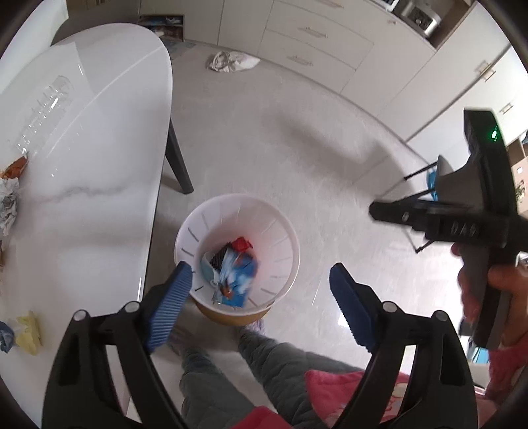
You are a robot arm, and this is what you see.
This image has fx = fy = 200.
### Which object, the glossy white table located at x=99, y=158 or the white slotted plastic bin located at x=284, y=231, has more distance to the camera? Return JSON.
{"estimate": "white slotted plastic bin"}

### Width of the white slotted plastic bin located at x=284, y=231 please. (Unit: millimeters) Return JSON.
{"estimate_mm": 259}

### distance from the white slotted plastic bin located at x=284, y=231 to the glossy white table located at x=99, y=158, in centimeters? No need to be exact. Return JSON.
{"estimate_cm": 39}

